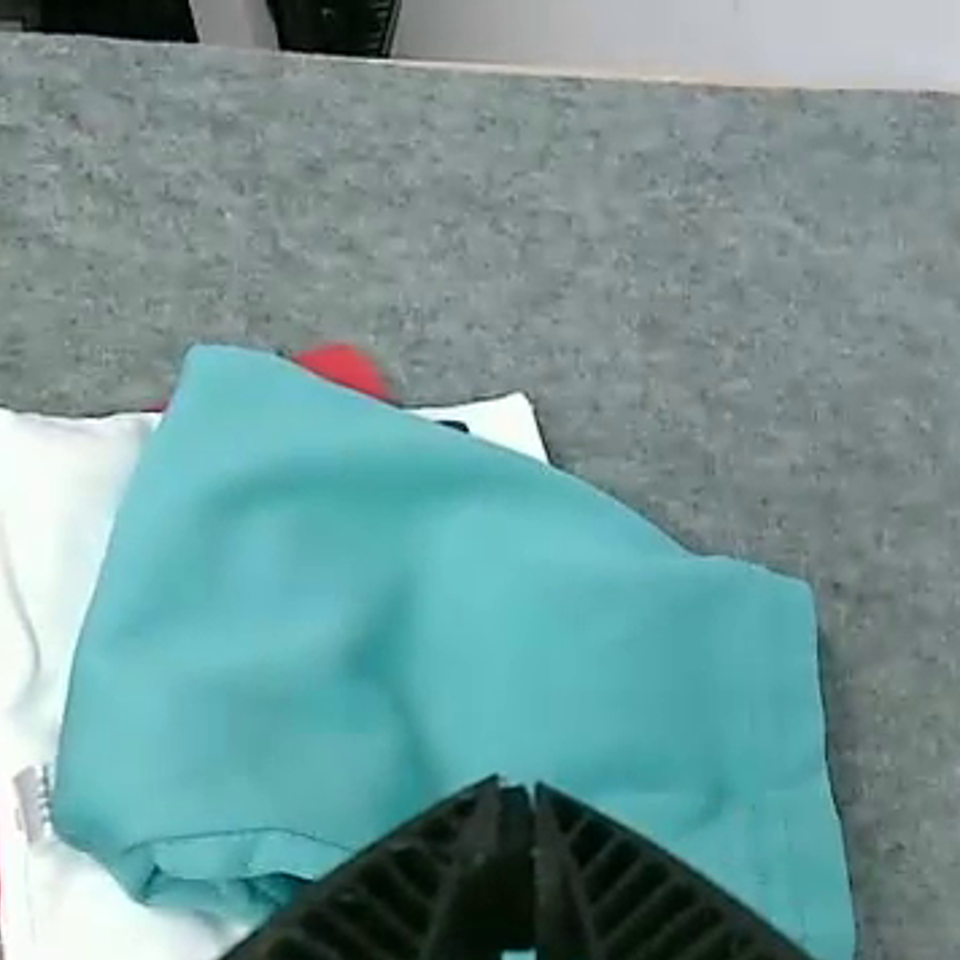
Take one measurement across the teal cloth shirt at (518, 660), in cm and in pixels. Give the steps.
Physical size ≈ 15.6 cm
Edges: (88, 616), (817, 692)
Size in the image = √((817 − 88)² + (692 − 616)²) = 733 px
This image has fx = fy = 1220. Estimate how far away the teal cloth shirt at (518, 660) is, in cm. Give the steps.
Distance = focal length × physical size / size in the image = 1220 × 15.6 / 733 = 26.0 cm
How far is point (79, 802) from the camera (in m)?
0.217
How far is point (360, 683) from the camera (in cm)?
24.2
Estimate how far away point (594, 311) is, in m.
0.356
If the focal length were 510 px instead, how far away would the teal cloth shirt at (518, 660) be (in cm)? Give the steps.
Distance = focal length × physical size / size in the image = 510 × 15.6 / 733 = 10.9 cm
